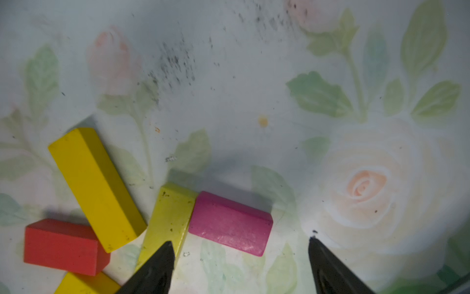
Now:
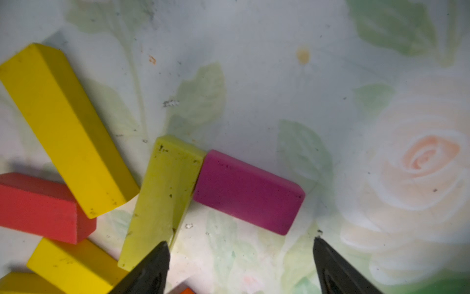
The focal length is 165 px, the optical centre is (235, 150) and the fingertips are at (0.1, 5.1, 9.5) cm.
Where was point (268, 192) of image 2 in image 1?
[246, 222]
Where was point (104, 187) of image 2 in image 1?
[120, 226]
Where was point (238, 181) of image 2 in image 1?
[222, 214]
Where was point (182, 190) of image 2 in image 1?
[180, 225]
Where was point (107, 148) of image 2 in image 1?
[123, 195]
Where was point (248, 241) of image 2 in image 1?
[235, 264]
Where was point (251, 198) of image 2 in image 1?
[233, 227]
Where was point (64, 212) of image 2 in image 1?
[87, 248]
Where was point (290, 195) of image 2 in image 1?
[263, 222]
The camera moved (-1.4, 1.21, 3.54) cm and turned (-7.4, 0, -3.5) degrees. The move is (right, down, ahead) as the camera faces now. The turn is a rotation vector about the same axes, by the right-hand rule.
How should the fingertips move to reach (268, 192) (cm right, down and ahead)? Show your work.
Same point in image 1: (246, 222)
Lens distortion: small
Without the rotation = (246, 222) rotated by (7.4, 0, 3.5) degrees = (242, 198)
Disparity in x = 242 - 268 = -26 px
Pixels from centre = 242 - 235 = 7 px
Depth = (focal length · move right - pixels from centre · move ahead) / disparity = (165 · (-1.4) - 7 · 3.54) / (-26) = (-231 - 24.78) / (-26) = -255.78 / (-26) = 9.8 cm
Right of the camera ≈ 2.0 cm
Down from the camera ≈ 2.3 cm
From the fingertips = (right, down, depth) - fingertips = (2.0, 2.3, 9.8) - (0.1, 5.1, 9.5) = (1.9, -2.8, 0.3) cm
Would closing now pinch that exact spot? no
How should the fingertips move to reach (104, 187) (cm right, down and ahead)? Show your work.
Same point in image 1: (120, 226)
Lens distortion: small
Without the rotation = (120, 226) rotated by (7.4, 0, 3.5) degrees = (122, 195)
Disparity in x = 122 - 104 = 18 px
Pixels from centre = 122 - 235 = -113 px
Depth = (focal length · move right - pixels from centre · move ahead) / disparity = (165 · (-1.4) - (-113) · 3.54) / 18 = (-231 - (-400.02)) / 18 = 169.02 / 18 = 9.4 cm
Right of the camera ≈ -7.5 cm
Down from the camera ≈ 1.9 cm
From the fingertips = (right, down, depth) - fingertips = (-7.5, 1.9, 9.4) - (0.1, 5.1, 9.5) = (-7.6, -3.2, -0.1) cm
Would closing now pinch that exact spot? no
